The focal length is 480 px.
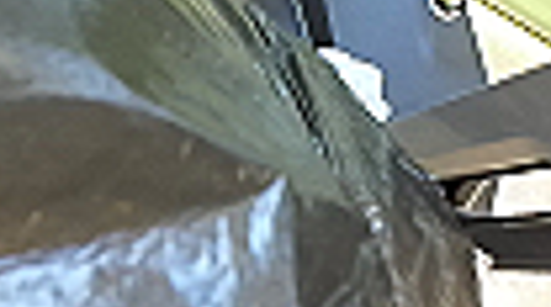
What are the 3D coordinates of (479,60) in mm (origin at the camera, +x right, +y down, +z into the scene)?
(267, -122, 662)

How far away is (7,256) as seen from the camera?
0.261ft

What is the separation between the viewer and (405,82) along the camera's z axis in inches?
23.66

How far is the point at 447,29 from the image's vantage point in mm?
640

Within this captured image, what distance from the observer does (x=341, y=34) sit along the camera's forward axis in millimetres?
567

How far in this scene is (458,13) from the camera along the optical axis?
64.1cm

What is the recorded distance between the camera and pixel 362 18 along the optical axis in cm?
58.6

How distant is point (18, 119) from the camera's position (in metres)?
0.093

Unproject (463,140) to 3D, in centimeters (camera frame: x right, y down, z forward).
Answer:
(7.4, -0.5, 19.9)

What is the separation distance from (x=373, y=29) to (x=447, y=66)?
0.114 m

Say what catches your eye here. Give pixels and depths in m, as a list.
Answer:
- shiny dark trash bag (23, 198): 0.086 m

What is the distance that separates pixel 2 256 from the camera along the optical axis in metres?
0.079
